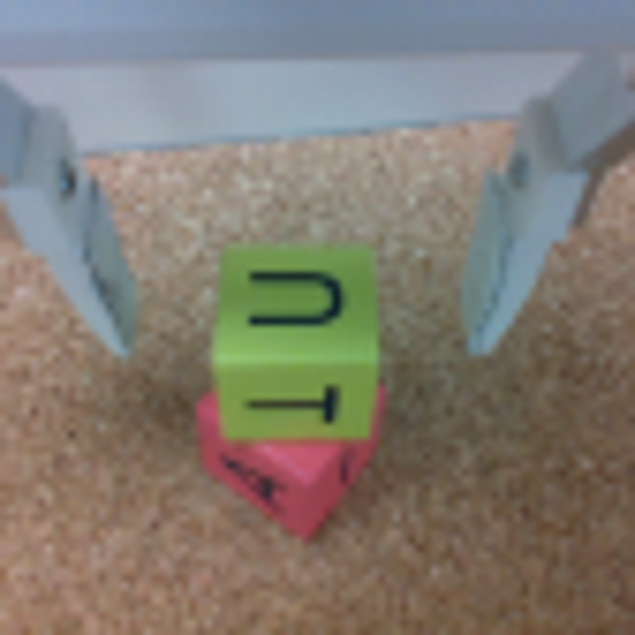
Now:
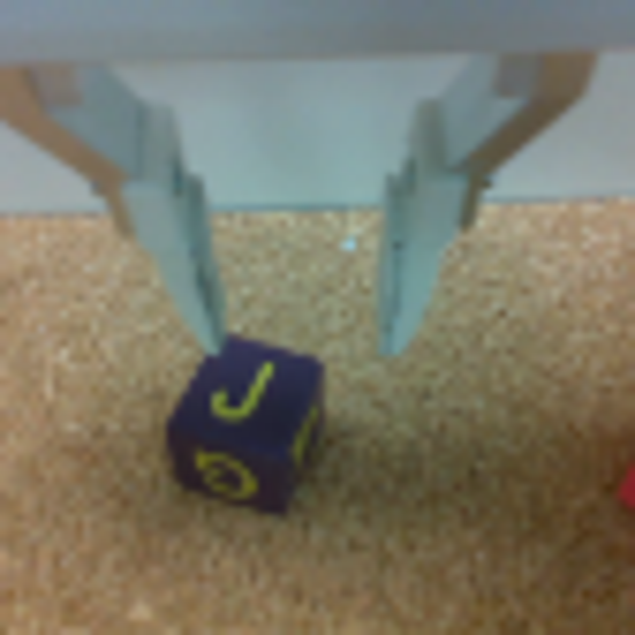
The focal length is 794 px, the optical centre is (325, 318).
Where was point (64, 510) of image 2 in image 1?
out of view
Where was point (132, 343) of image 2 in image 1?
out of view
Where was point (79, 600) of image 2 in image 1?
out of view
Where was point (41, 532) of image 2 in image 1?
out of view
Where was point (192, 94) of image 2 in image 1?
out of view
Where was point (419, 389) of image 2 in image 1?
[18, 368]
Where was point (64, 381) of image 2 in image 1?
out of view
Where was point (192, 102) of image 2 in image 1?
out of view
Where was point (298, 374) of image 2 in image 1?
out of view
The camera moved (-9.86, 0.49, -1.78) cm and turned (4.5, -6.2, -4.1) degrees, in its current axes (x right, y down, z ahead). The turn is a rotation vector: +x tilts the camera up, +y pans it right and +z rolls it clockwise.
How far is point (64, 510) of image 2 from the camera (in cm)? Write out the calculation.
Same point in image 1: out of view, so can't triangulate
Depth by eye: about 23.7 cm
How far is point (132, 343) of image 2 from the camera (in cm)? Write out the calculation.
Same point in image 1: out of view, so can't triangulate
Depth by eye: about 27.8 cm
